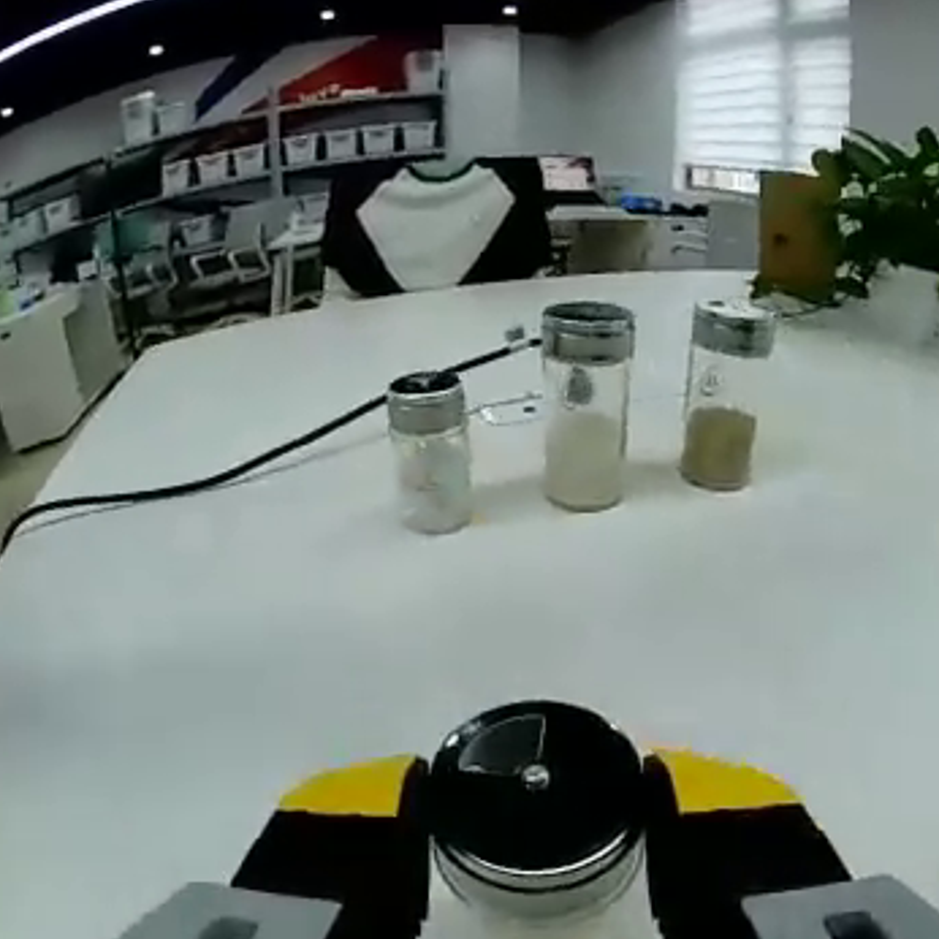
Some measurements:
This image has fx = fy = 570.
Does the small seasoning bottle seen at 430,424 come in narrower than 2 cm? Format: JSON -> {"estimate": false}
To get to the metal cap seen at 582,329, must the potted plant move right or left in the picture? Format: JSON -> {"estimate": "left"}
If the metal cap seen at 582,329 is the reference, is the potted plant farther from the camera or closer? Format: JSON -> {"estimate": "farther"}
